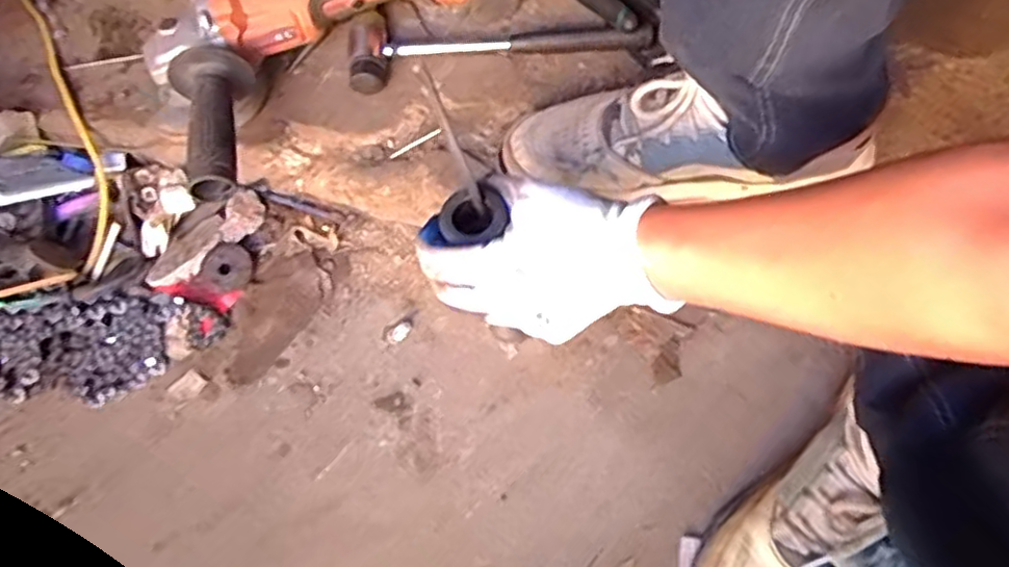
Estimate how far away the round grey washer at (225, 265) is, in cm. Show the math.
Edges: (196, 276), (252, 276)
True span parallel to the image plane ≈ 5.0 cm
Span in the image = 252 - 196 = 56 px
Focal length ≈ 710 px
Depth = focal length × true span / span in the image = 710 × 5.0 / 56 = 63.4 cm
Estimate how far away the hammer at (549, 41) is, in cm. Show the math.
Edges: (349, 78), (654, 28)
True span parallel to the image plane ≈ 27.9 cm
Span in the image = √((654 - 349)² + (78 - 28)²) = 309 px
Depth = focal length × true span / span in the image = 710 × 27.9 / 309 = 64.1 cm
